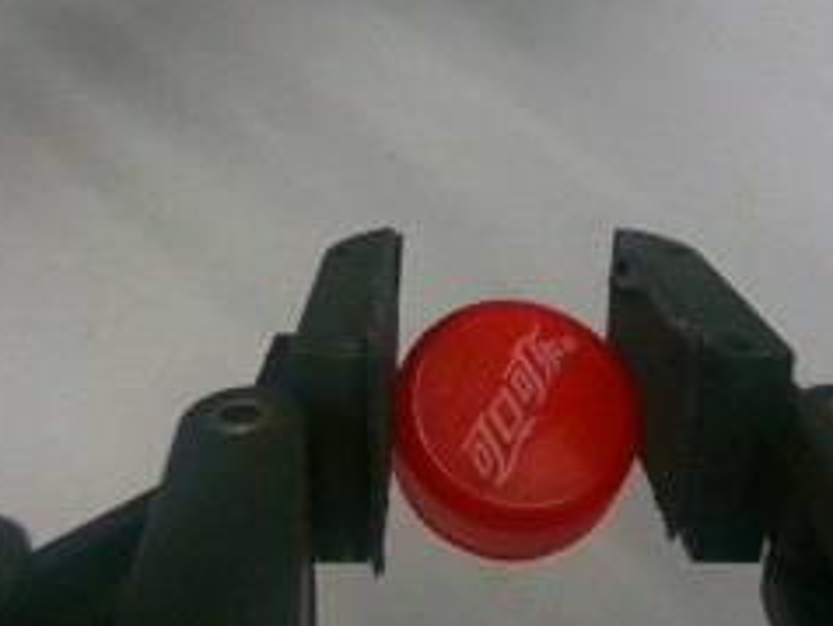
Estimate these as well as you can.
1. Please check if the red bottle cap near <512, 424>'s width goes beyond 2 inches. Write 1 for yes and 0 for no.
0
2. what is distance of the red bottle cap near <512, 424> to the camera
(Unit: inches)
3.3 inches
